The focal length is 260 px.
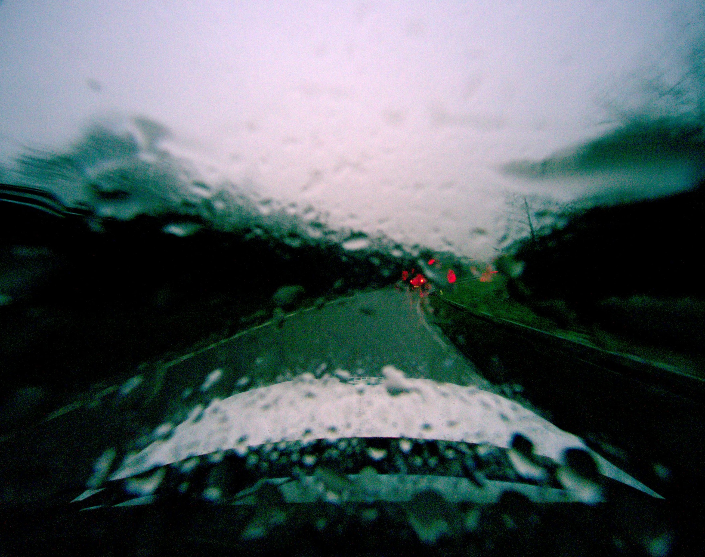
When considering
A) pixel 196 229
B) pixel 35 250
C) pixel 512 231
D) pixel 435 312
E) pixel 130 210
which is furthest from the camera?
pixel 512 231

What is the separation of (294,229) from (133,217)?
44.0ft

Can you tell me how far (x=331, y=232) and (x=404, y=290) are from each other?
35.6ft

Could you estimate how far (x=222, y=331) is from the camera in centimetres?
672

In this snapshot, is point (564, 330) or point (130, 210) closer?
point (564, 330)

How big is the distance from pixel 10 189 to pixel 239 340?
40.4 feet

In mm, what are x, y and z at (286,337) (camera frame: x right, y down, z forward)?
(-1722, 1438, 6387)

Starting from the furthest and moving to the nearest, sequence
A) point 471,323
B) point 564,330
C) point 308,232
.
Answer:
point 308,232 > point 471,323 > point 564,330

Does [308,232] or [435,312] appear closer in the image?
[435,312]

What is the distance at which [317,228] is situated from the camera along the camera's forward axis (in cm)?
3178

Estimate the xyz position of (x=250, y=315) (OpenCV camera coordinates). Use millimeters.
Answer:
(-3673, 1315, 9015)

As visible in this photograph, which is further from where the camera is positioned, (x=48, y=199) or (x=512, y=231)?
(x=512, y=231)

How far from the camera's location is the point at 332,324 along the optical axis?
8194 millimetres

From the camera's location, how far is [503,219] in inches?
939

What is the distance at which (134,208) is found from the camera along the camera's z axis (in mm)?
13731

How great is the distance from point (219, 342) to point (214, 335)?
0.72m

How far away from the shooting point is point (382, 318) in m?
9.66

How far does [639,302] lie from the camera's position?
9.50 meters

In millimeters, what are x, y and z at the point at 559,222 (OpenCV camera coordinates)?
(15584, -4161, 20295)

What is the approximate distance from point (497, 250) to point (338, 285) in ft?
70.8

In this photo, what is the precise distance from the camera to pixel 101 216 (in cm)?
1474

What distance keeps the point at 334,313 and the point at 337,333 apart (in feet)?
12.6

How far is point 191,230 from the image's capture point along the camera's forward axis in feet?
61.4
